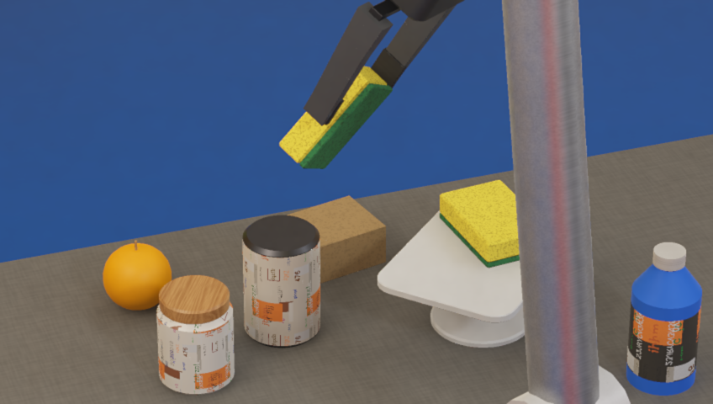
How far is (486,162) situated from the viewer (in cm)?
413.1

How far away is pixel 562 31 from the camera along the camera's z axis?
2.007 m

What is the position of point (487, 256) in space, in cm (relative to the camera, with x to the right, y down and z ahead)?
(12.5, 5.2, 252.7)

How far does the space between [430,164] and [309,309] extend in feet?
5.228

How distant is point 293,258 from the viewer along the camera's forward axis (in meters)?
2.507

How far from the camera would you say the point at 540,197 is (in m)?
2.061

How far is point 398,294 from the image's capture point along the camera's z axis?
8.210ft

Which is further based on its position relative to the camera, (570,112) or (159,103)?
(159,103)

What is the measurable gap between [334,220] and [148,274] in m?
0.212

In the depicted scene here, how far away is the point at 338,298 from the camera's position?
2.638 meters

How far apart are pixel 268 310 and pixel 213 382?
9.8 centimetres

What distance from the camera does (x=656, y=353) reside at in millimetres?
2472

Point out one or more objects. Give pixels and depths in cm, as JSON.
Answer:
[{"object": "box", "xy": [345, 237], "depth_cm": 265.2}, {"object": "jar", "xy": [195, 335], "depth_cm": 245.1}]

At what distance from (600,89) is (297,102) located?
1.632 ft

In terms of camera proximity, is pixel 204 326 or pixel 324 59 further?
pixel 324 59

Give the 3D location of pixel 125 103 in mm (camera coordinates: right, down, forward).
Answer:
(-373, -160, 4293)

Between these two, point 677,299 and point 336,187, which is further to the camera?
point 336,187

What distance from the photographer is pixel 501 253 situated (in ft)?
8.304
